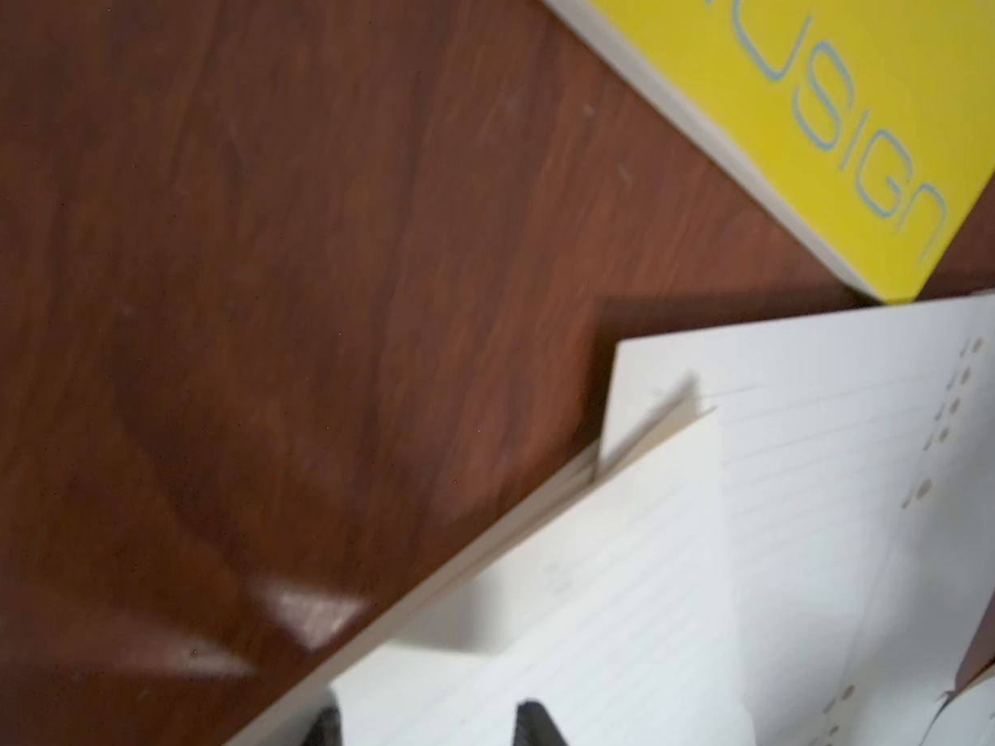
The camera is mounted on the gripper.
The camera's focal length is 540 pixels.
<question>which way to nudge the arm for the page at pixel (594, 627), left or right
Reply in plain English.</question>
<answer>The answer is right.</answer>
